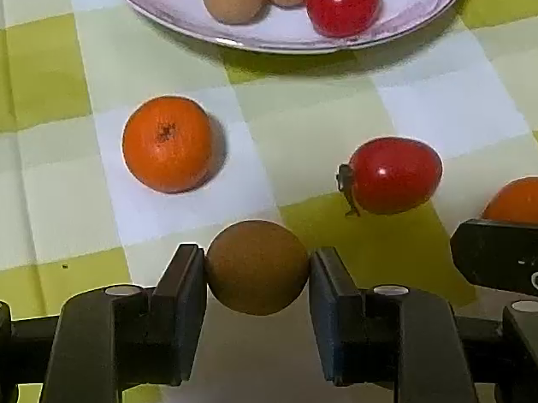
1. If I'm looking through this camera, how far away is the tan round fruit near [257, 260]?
14.9 cm
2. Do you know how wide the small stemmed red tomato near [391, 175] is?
2.7 cm
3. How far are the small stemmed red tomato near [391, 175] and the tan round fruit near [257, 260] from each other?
8.4 cm
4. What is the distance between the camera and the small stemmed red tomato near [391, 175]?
21.7 cm
